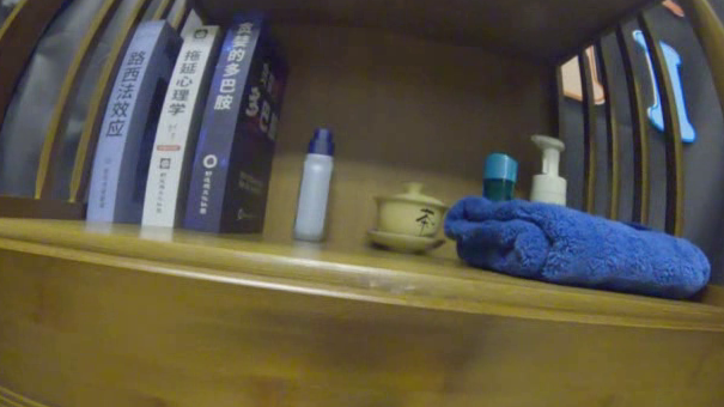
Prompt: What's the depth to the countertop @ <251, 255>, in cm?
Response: 14.4

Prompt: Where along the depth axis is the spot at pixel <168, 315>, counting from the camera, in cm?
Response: 12.4

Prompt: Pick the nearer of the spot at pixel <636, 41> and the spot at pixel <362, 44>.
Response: spot at pixel <636, 41>

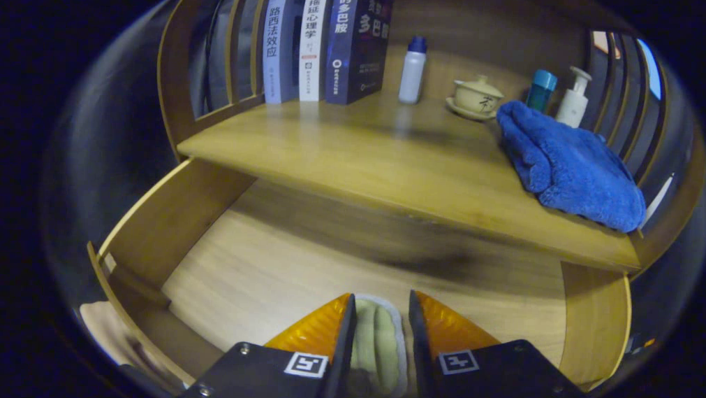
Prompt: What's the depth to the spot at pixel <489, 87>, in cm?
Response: 25.0

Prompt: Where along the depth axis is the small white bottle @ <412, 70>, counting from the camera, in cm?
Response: 28.3

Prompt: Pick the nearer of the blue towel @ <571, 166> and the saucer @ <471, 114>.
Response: blue towel

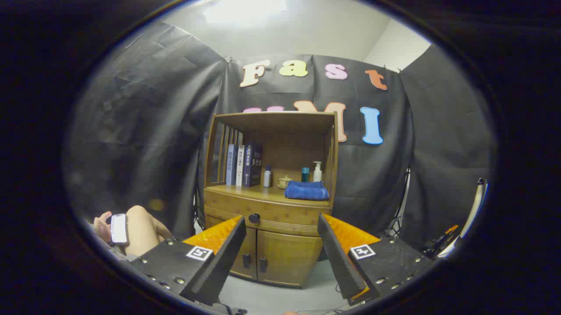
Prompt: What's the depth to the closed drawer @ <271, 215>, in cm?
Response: 50.5

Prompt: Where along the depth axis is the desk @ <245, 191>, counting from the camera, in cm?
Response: 63.3

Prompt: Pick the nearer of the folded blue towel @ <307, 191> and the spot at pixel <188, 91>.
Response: folded blue towel @ <307, 191>

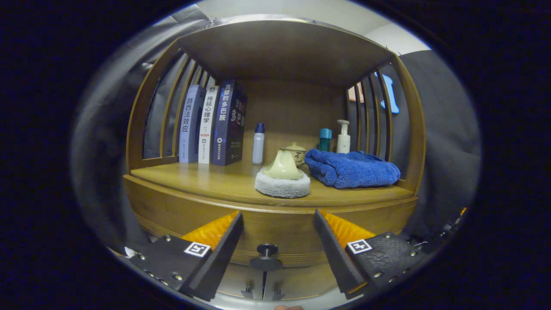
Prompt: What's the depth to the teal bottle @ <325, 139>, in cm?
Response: 41.7

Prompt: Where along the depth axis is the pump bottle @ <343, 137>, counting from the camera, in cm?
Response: 42.1

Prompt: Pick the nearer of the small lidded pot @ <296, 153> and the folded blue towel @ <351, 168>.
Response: folded blue towel

